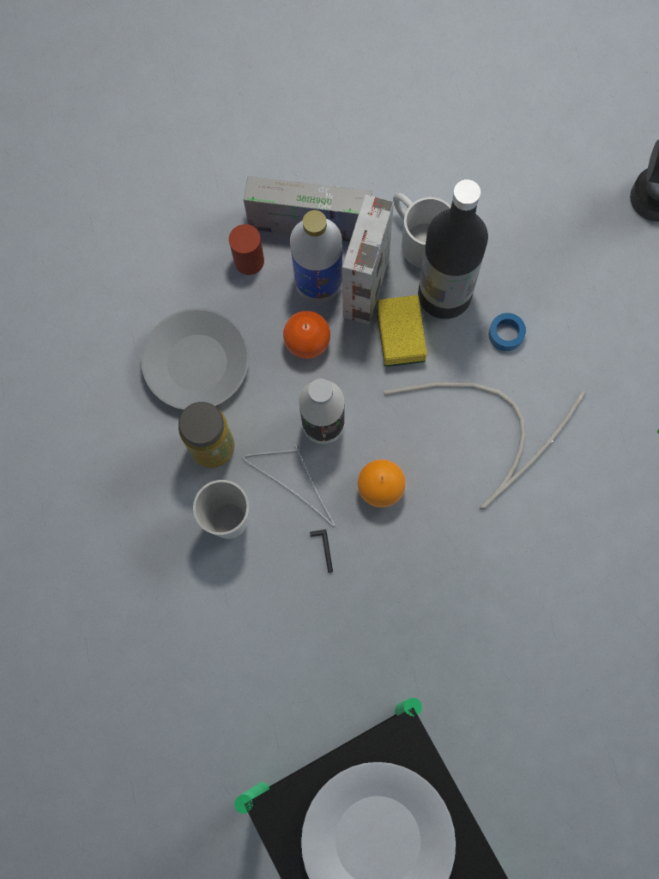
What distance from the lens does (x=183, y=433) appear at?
4.431ft

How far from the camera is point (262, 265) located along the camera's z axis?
1.530 meters

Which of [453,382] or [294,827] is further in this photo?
[453,382]

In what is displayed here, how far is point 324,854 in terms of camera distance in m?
1.093

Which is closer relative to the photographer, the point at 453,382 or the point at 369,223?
the point at 369,223

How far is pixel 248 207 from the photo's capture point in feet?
4.868

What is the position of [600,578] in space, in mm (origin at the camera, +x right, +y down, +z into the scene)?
(355, 183, 1414)

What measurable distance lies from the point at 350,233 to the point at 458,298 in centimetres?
19.1

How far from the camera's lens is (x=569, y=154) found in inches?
61.93

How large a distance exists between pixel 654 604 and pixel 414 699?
0.429m

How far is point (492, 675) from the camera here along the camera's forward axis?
138.5 centimetres

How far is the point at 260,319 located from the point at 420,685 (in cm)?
54.5

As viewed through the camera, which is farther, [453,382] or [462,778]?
[453,382]

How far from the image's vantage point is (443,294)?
1.430 m

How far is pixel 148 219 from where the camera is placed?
1.559m

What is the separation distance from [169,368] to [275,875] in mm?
674

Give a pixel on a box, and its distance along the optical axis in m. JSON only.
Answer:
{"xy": [366, 258], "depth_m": 1.349}

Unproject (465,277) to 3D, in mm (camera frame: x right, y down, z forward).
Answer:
(174, -207, 1378)
